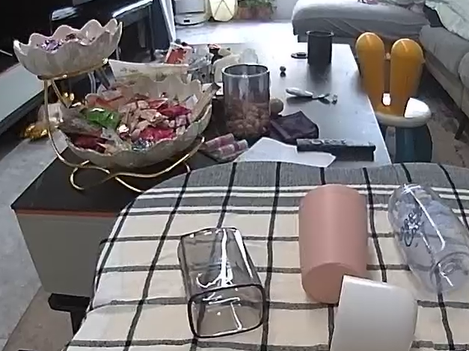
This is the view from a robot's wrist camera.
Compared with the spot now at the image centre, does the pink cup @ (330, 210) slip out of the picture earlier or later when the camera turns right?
later
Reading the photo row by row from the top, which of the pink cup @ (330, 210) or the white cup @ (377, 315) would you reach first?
the pink cup
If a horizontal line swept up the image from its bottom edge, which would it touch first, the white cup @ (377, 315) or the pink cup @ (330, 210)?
the white cup
